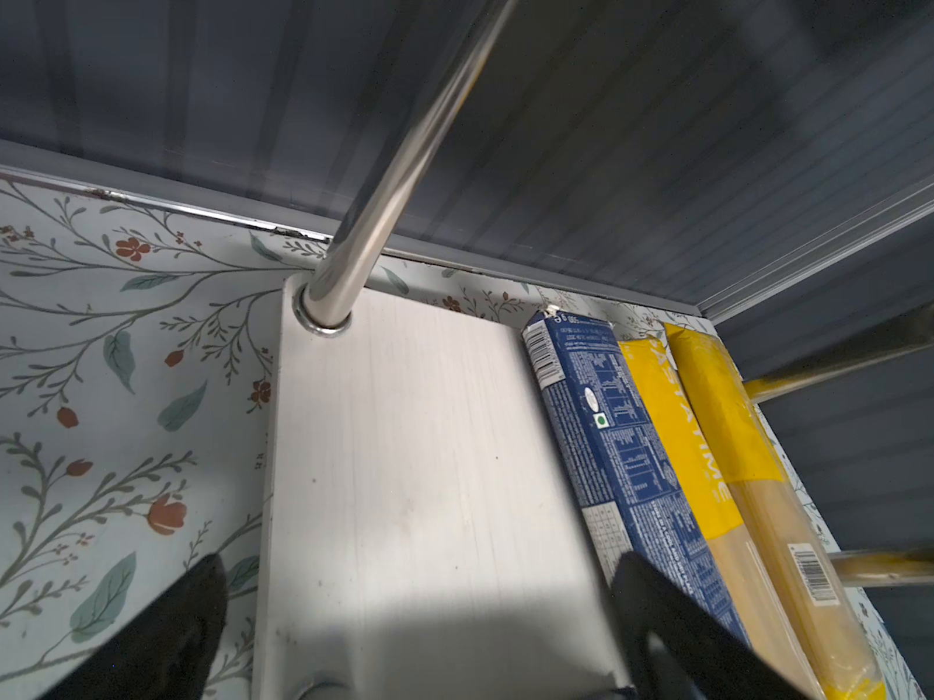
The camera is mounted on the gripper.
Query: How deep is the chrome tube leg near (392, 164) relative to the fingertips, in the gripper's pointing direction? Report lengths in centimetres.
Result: 7.7 cm
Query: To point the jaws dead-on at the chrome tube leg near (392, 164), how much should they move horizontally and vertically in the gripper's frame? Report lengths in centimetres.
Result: 0.9 cm left / 8.1 cm up
